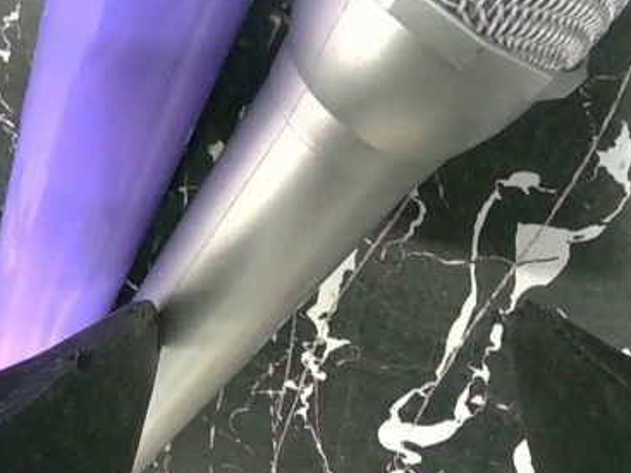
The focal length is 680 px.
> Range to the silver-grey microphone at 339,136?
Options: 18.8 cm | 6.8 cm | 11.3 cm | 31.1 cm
11.3 cm
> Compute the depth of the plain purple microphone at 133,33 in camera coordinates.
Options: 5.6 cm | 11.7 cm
11.7 cm
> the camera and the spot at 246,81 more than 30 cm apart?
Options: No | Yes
No
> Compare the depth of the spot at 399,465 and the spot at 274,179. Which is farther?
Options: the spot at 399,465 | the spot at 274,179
the spot at 399,465
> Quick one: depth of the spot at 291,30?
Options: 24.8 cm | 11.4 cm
11.4 cm
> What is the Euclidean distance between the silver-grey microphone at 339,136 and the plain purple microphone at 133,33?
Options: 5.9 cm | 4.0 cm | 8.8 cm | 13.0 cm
4.0 cm
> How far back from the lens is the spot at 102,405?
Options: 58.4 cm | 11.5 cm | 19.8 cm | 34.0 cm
11.5 cm
